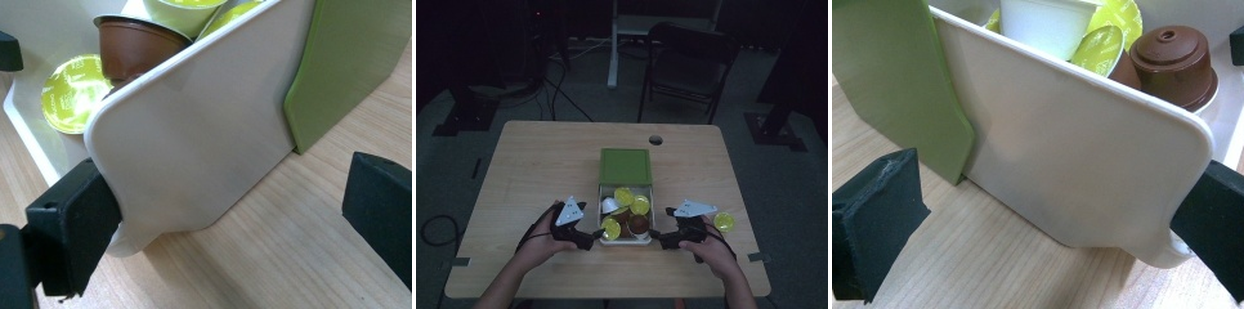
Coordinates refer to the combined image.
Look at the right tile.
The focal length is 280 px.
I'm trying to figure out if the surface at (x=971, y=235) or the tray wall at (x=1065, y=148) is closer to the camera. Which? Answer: It's the tray wall at (x=1065, y=148).
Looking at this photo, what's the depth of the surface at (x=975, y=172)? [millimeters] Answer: Maybe 166 mm.
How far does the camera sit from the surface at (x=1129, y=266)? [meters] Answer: Roughly 0.16 m.
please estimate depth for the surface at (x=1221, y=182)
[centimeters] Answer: Approximately 7 cm.
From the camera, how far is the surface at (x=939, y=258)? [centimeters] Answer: Roughly 15 cm.
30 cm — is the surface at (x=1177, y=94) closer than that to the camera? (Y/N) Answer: Y
